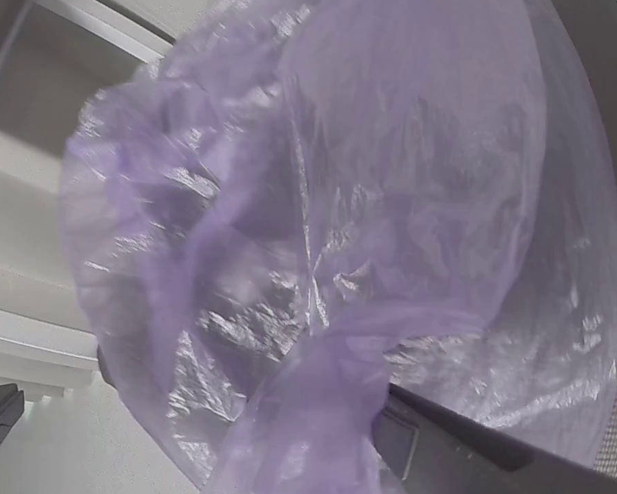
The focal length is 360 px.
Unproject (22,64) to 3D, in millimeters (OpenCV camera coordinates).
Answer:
(-300, -204, 272)

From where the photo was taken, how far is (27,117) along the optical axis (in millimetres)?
298

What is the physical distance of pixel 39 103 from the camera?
304 mm

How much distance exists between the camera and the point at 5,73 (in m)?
0.259

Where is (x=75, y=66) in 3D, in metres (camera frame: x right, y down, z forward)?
(-0.263, -0.218, 0.325)

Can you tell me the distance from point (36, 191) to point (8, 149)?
0.379 feet

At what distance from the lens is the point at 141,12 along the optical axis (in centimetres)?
32.0

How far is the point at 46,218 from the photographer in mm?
434

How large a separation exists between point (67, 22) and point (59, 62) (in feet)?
0.164

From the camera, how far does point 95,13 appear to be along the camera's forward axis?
29.4cm

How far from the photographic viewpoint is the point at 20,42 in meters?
0.264

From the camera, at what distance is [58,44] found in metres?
0.298

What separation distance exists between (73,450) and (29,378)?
322 millimetres

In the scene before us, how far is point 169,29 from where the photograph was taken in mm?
349

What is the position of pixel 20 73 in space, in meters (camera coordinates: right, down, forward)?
(-0.302, -0.194, 0.273)
